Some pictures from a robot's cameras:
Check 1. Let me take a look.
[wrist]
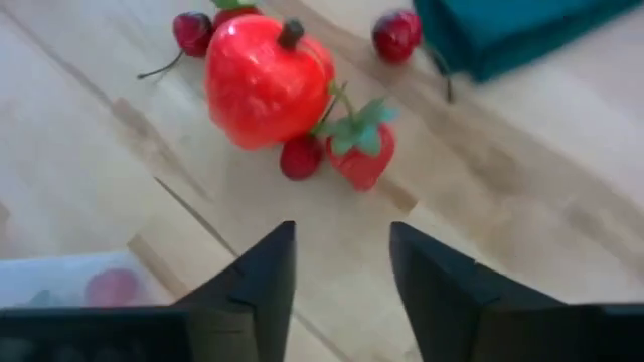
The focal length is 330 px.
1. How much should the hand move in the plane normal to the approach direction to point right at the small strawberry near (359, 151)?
right: 0.2 inches / up: 0.7 inches
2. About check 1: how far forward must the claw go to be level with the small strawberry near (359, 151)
around 1.6 inches
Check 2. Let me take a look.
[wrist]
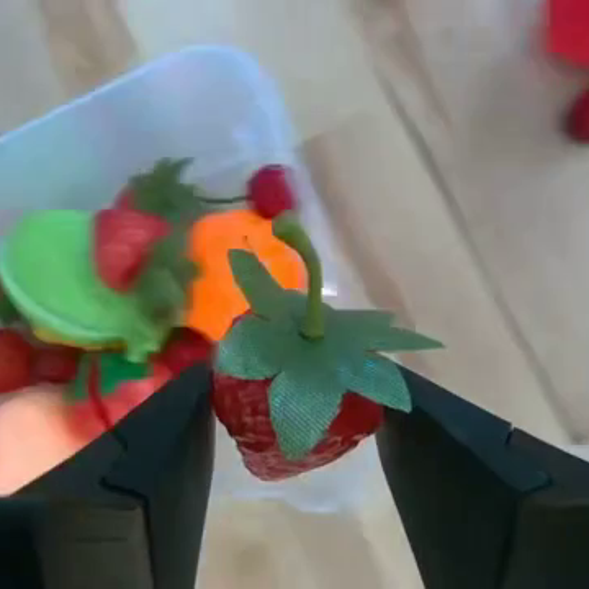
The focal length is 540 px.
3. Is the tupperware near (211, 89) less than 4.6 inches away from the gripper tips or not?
no
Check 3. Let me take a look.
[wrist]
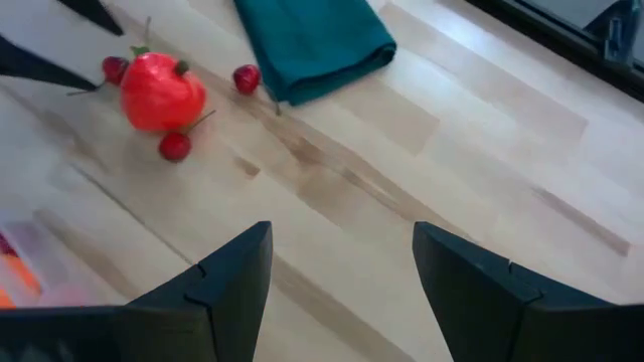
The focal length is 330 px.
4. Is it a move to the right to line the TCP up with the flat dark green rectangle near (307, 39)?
no
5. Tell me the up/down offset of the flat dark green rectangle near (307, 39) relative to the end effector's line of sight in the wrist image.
up: 2.8 inches
